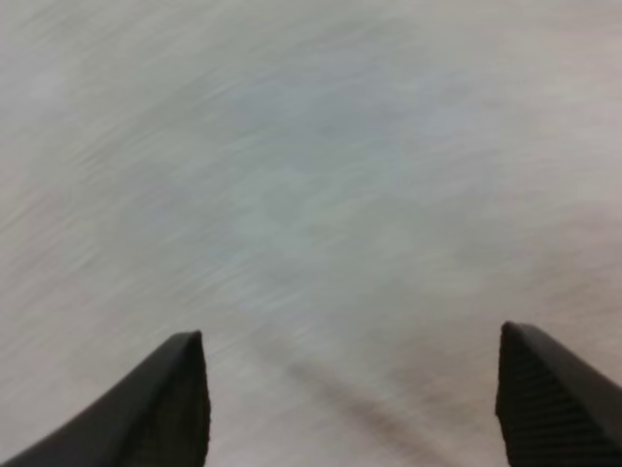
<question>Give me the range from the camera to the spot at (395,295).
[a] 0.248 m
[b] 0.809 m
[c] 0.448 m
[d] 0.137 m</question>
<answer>[a] 0.248 m</answer>
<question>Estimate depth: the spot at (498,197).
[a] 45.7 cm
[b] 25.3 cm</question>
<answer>[b] 25.3 cm</answer>
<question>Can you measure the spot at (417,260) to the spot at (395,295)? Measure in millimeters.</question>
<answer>18 mm.</answer>
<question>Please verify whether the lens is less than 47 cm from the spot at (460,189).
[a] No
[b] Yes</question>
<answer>[b] Yes</answer>
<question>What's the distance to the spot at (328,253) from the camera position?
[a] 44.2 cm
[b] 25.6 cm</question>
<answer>[b] 25.6 cm</answer>
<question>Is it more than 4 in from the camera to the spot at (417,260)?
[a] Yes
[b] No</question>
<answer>[a] Yes</answer>
